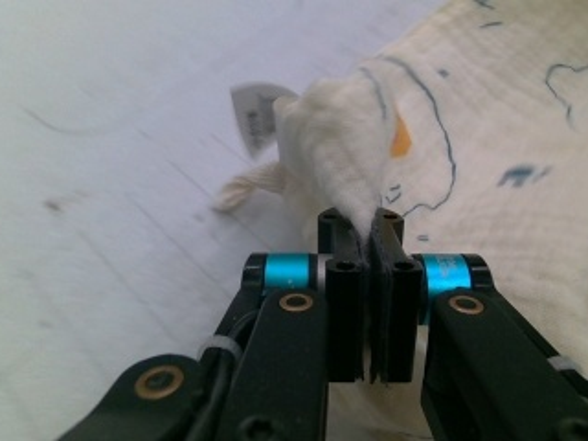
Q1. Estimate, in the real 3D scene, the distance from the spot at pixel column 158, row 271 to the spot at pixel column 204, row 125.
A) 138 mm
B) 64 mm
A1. B

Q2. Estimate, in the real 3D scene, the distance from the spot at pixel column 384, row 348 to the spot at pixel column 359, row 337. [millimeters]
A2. 6 mm

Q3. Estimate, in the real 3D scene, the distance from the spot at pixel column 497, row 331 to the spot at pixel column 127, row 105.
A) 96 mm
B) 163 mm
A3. B

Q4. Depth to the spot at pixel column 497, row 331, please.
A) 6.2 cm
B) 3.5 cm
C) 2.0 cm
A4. A

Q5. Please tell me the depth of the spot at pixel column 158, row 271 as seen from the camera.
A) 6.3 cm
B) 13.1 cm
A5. B

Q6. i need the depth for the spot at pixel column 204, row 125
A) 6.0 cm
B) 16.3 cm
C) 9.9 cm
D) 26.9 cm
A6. B

